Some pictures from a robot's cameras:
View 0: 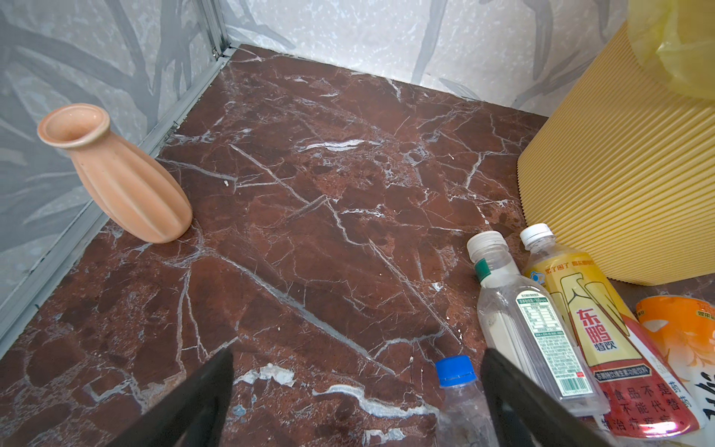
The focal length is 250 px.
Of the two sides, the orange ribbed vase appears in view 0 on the left.
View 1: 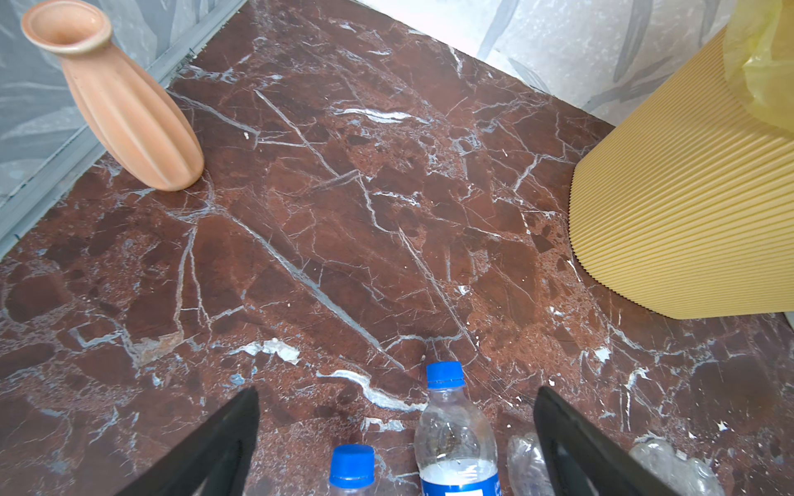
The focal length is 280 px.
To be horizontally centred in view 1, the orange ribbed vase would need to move left.
